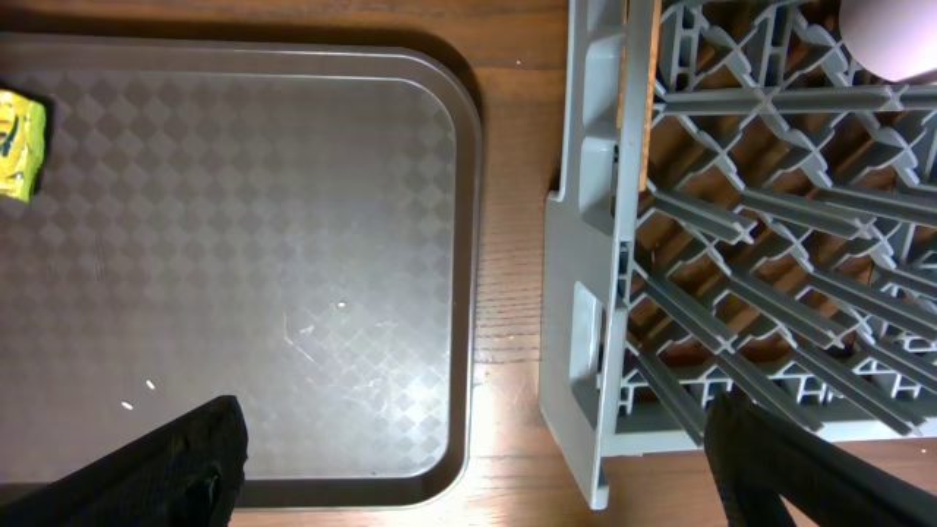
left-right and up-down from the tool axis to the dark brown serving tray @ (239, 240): 13.7 cm left, 3.6 cm down
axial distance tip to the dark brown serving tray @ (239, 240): 19.2 cm
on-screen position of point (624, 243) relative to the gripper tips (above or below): above
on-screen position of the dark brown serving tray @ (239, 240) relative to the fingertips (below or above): above
